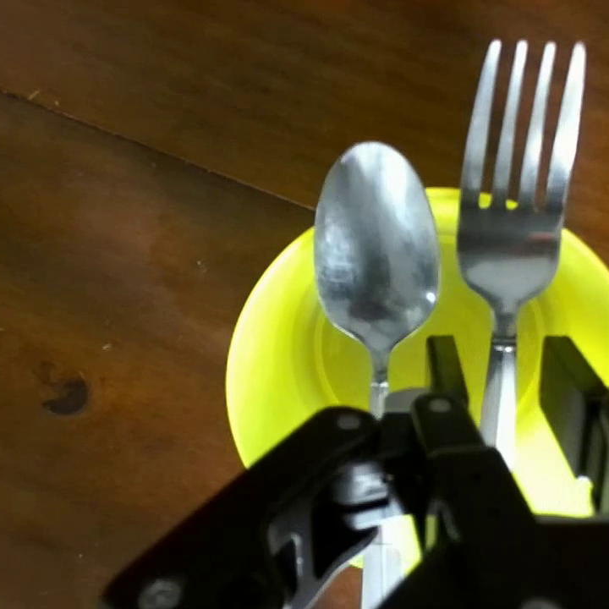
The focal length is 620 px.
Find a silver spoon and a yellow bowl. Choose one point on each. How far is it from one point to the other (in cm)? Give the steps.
Silver spoon: at (375, 235), depth: about 15.4 cm
Yellow bowl: at (297, 364), depth: about 20.9 cm
Offset across the image: about 4.7 cm
Depth offset = 20.9 - 15.4 = 5.5 cm
Total distance = sqrt(offset across the image^2 + depth offset^2) = sqrt(4.7^2 + 5.5^2) = 7.2 cm
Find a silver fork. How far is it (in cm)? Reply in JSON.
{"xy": [507, 238], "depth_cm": 16.5}
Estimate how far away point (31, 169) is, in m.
0.21
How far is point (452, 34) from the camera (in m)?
0.20
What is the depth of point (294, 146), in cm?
20.6
